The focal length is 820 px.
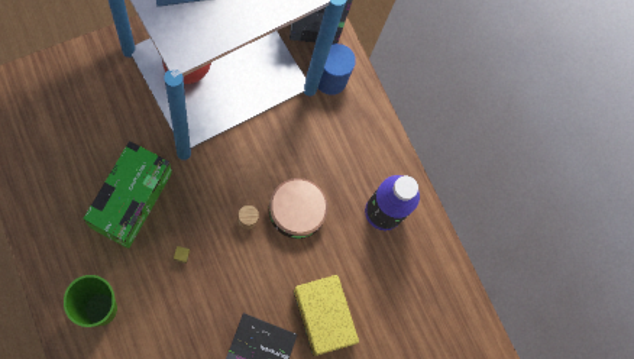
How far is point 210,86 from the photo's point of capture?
1253mm

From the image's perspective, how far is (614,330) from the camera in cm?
146.7

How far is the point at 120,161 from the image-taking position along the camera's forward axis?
1149mm

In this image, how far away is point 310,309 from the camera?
115.8 cm

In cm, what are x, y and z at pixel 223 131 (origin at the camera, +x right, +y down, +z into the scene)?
(-14.2, -7.4, 123.7)

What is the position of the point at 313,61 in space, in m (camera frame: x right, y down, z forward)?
(-0.005, -0.167, 1.155)

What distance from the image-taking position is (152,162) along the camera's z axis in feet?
3.79

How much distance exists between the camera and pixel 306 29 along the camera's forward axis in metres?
1.26

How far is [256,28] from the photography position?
95.6 centimetres

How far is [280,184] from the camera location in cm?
120.6

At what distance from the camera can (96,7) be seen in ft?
7.29
